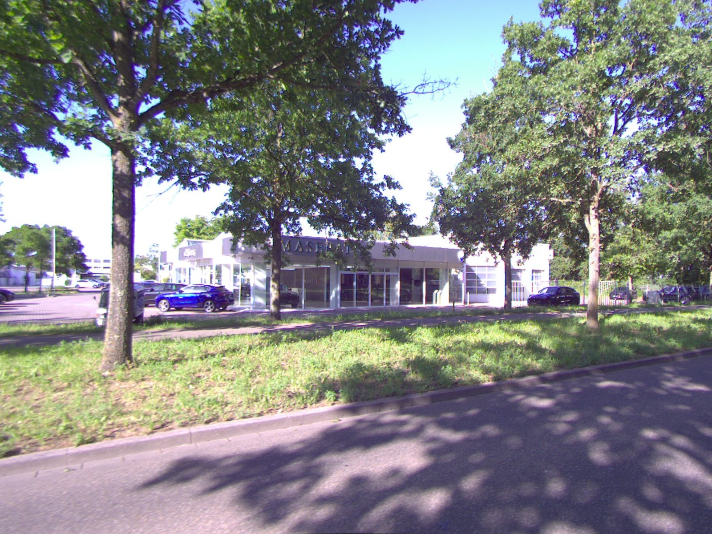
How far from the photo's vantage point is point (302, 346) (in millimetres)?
8429

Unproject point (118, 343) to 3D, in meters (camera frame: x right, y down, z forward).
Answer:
(-3.50, 1.08, 6.45)

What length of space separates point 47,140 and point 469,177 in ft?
55.0

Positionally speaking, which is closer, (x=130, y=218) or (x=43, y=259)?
(x=130, y=218)

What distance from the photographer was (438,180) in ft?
67.1

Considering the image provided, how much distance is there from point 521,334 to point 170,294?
22.4 meters

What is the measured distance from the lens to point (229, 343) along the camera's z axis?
8.72 m

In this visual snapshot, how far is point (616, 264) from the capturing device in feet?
94.7

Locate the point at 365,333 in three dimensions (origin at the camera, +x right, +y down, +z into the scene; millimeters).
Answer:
(217, 1504, 10379)

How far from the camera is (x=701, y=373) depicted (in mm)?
7067

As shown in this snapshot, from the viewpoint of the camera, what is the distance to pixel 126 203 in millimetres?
6562

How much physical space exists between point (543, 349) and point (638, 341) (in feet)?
7.76

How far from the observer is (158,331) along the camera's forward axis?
10.6 metres

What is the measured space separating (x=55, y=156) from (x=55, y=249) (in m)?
48.1

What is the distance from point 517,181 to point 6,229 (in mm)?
72377

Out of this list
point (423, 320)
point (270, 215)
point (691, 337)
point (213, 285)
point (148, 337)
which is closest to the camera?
point (148, 337)

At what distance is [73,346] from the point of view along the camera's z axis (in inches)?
316

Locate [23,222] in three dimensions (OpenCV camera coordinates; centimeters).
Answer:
(-4726, -612, 6249)

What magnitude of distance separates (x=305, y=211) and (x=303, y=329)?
6.57 meters

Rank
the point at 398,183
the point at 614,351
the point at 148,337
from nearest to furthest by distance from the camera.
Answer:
the point at 614,351 → the point at 148,337 → the point at 398,183

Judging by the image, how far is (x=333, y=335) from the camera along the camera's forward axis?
977cm

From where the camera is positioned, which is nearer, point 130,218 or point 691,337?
point 130,218
